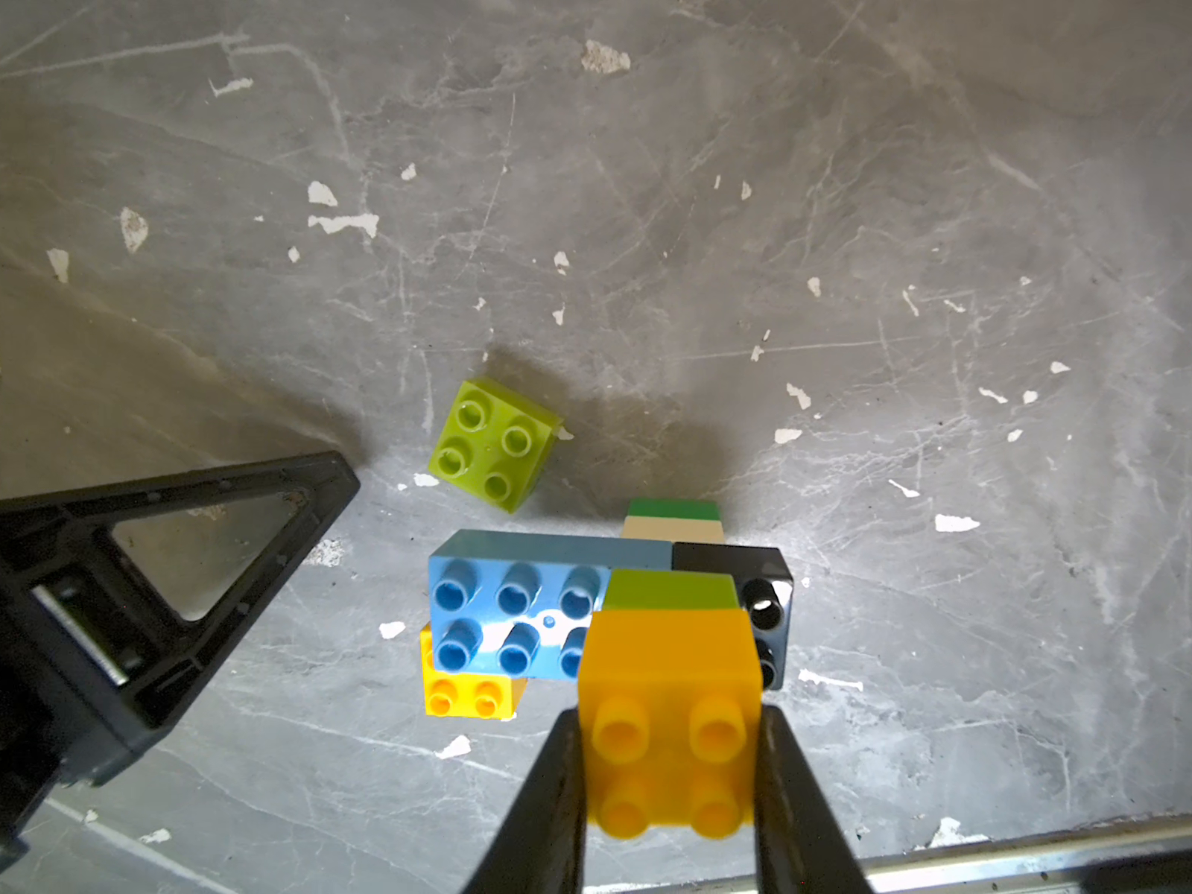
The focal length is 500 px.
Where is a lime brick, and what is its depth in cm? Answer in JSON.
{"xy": [498, 436], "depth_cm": 16.3}
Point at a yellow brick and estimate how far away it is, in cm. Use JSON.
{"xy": [667, 684], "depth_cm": 8.5}
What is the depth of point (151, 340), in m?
0.178
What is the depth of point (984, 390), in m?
0.181
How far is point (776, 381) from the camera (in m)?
0.180
